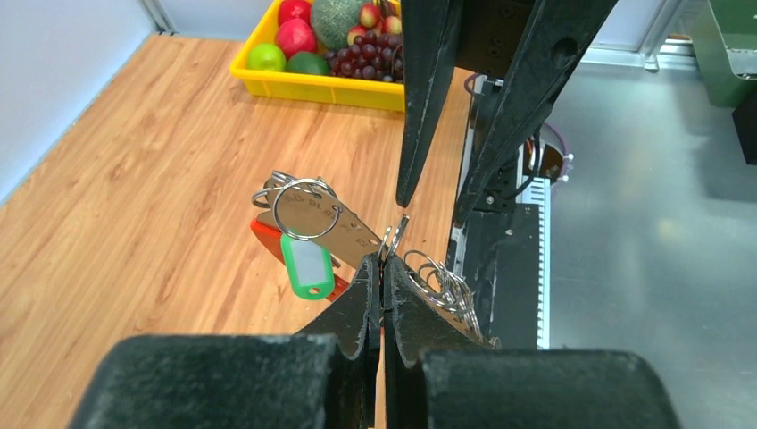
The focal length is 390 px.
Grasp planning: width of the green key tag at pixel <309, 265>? 0.7 inches
